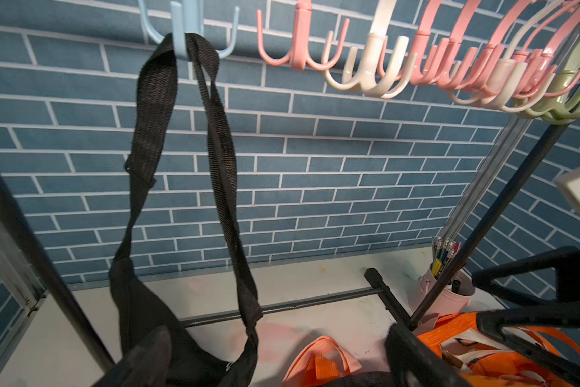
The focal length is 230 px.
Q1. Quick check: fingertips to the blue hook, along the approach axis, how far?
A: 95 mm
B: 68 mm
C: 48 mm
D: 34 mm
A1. A

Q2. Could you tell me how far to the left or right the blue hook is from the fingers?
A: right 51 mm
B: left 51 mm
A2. B

